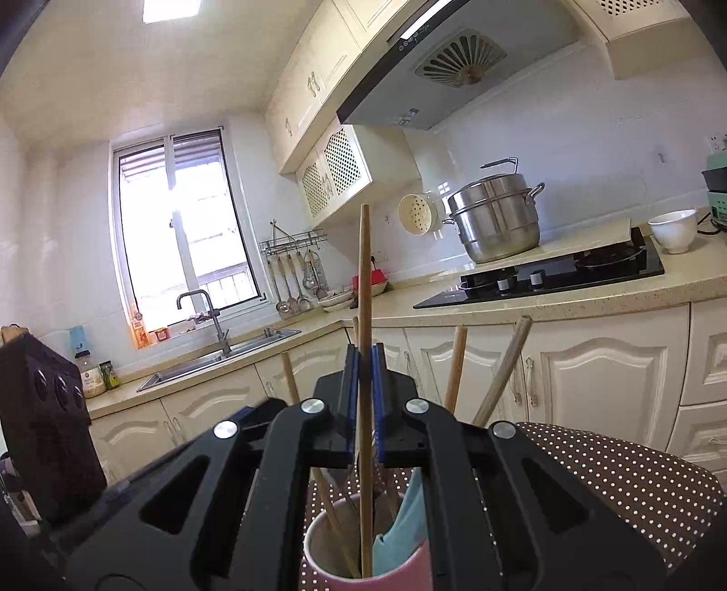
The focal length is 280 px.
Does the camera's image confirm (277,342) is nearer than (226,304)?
Yes

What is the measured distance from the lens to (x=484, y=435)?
0.068 metres

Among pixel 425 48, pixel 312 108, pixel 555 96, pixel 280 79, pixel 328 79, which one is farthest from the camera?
pixel 280 79

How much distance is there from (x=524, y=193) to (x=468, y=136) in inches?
20.77

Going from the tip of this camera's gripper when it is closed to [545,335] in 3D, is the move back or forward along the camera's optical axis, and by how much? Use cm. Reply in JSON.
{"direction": "forward", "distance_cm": 36.7}

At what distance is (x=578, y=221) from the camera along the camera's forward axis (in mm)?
796

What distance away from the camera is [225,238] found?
1.668 meters

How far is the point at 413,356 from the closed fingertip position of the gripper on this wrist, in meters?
0.814

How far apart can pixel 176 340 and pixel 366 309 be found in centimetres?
164.7

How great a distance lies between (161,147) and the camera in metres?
1.453

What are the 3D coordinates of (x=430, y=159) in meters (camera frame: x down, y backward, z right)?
(-0.610, -1.292, 0.328)

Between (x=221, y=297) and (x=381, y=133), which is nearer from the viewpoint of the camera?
(x=381, y=133)

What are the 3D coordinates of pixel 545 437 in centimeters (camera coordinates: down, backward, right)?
(18.9, -24.7, 21.8)

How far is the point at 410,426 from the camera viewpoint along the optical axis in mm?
73

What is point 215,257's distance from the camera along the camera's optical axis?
1618mm

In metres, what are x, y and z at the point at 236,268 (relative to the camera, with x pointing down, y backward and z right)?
(-0.081, -1.688, -0.830)

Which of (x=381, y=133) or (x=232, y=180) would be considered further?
(x=232, y=180)

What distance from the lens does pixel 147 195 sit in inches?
54.87

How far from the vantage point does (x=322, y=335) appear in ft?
3.891

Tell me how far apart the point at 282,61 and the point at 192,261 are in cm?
138.8

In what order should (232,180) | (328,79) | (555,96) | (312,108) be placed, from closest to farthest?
1. (555,96)
2. (328,79)
3. (312,108)
4. (232,180)

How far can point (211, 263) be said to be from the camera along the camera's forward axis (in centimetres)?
160.0

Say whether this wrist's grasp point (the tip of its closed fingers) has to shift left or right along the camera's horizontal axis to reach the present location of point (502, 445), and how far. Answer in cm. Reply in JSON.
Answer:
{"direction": "right", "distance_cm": 3.5}

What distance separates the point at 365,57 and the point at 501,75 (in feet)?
1.808

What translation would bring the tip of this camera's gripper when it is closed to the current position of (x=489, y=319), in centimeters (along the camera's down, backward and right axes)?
(5.2, -48.1, 28.9)

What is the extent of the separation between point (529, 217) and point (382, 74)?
0.637 m

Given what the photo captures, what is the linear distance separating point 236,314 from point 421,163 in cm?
134.8
